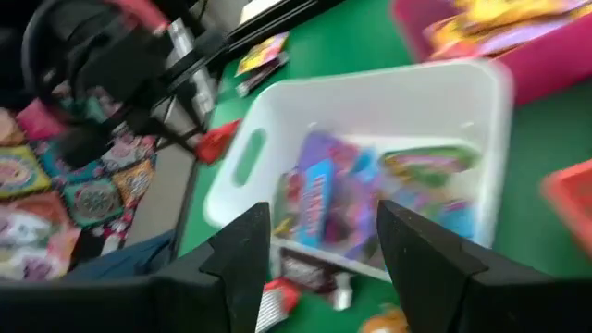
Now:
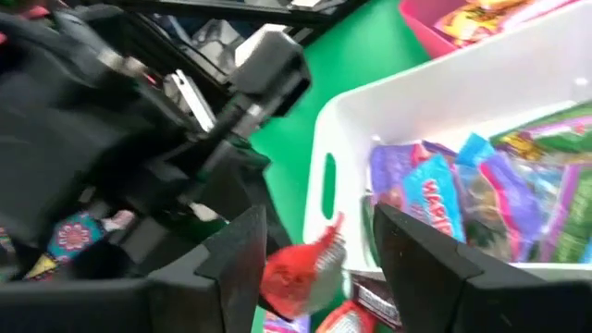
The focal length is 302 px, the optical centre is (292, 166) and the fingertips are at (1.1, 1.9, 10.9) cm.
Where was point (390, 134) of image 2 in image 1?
[325, 126]
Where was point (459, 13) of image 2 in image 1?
[449, 23]
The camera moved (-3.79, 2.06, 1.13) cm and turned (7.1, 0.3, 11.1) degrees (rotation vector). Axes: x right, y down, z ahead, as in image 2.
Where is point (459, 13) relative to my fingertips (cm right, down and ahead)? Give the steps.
Same point in image 1: (449, 23)
Lens distortion: small
Without the rotation = (449, 23) rotated by (-7.1, -0.3, -11.1) degrees = (413, 41)
Shift in x = 413 - 459 = -46 px
Pixels from centre = 413 - 292 = 121 px
Depth = (focal length × move right - pixels from centre × move ahead) / shift = (302 × (-3.79) - 121 × 1.13) / (-46) = (-1144.58 - 136.73) / (-46) = -1281.31 / (-46) = 27.9 cm
Right of the camera ≈ 15.7 cm
Down from the camera ≈ -14.4 cm
From the fingertips = (right, down, depth) - fingertips = (15.7, -14.4, 27.9) - (1.1, 1.9, 10.9) = (14.6, -16.3, 17.0) cm
Between the fingers? no
